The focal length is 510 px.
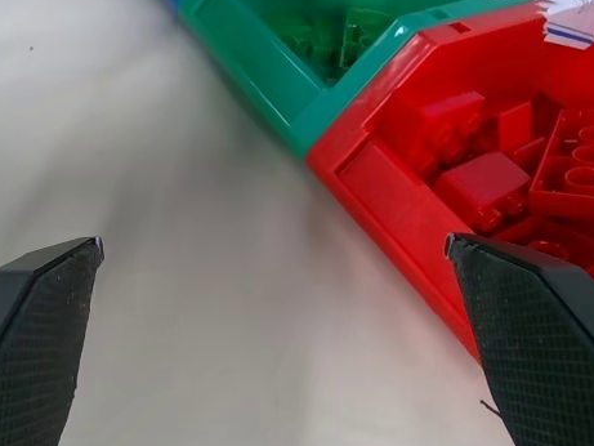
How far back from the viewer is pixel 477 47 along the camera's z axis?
20.8 cm

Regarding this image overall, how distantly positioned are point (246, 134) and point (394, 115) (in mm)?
87

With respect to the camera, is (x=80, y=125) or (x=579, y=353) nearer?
(x=579, y=353)

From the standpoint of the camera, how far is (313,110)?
0.693 feet

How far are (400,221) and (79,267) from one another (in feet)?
0.441

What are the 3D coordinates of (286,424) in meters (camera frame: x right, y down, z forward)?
(-0.004, 0.068, 0.173)

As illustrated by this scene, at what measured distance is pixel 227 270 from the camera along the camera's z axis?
0.207 metres

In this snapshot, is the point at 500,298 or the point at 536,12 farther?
the point at 536,12

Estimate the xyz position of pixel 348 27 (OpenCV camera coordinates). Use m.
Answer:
(0.027, -0.105, 0.274)

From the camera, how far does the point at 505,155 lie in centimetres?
21.4

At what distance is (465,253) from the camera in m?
0.101

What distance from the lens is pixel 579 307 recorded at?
72 mm

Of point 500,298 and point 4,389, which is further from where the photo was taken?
point 500,298

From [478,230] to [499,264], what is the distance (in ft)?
0.374

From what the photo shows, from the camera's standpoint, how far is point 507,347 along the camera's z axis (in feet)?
0.279

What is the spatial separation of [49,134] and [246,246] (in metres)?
0.117

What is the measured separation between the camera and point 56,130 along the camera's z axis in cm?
24.3

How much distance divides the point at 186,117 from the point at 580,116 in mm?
182

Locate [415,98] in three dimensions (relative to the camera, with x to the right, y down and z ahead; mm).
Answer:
(45, -47, 196)

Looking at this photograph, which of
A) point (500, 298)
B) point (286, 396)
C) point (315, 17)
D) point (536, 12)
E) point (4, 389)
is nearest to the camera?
point (4, 389)

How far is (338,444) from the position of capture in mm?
172

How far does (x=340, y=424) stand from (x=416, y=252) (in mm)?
67

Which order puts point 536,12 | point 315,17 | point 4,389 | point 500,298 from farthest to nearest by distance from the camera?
point 315,17 > point 536,12 > point 500,298 > point 4,389
